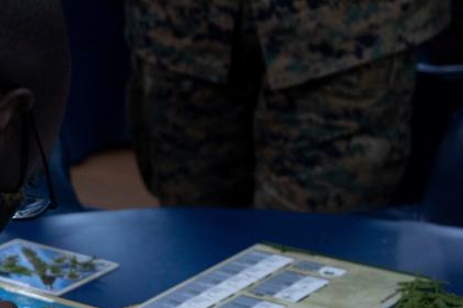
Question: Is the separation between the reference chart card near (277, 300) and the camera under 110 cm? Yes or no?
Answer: No.

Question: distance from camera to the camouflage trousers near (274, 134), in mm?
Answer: 2558 mm.

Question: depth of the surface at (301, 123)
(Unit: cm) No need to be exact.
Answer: 253 cm.

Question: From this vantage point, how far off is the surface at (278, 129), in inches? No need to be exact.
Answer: 100 in.

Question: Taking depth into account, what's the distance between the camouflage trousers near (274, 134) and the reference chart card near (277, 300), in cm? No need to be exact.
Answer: 68 cm.

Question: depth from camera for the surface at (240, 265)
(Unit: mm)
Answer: 2034 mm.

